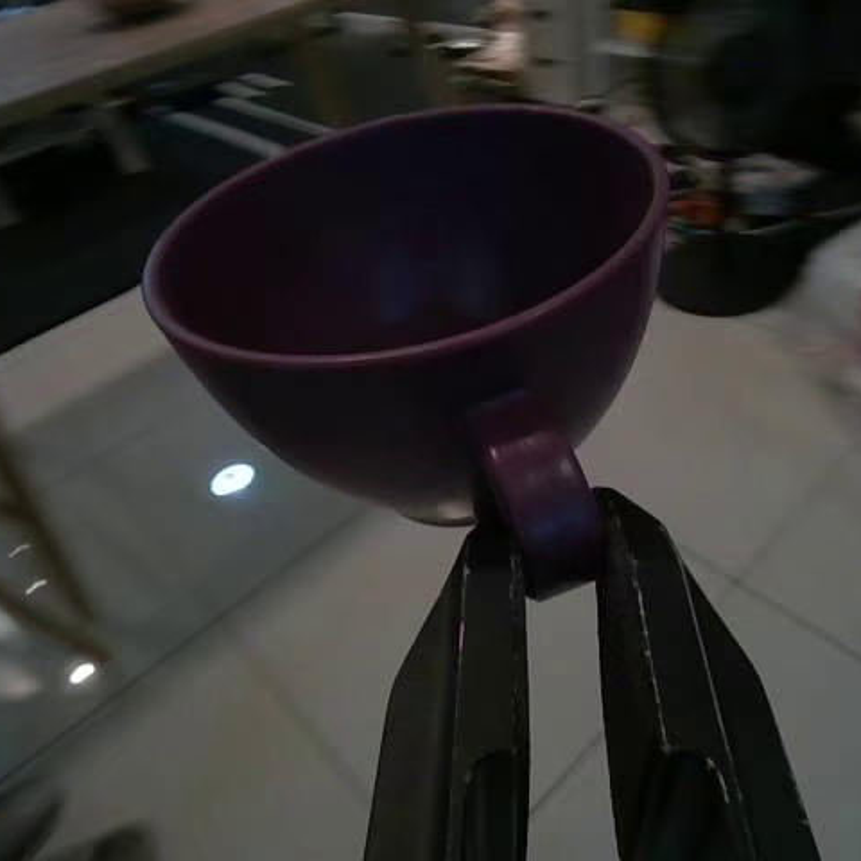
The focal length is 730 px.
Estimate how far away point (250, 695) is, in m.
0.982
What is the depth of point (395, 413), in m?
0.099
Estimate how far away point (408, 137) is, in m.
0.164
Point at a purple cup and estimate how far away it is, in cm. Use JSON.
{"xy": [413, 296], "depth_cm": 17.6}
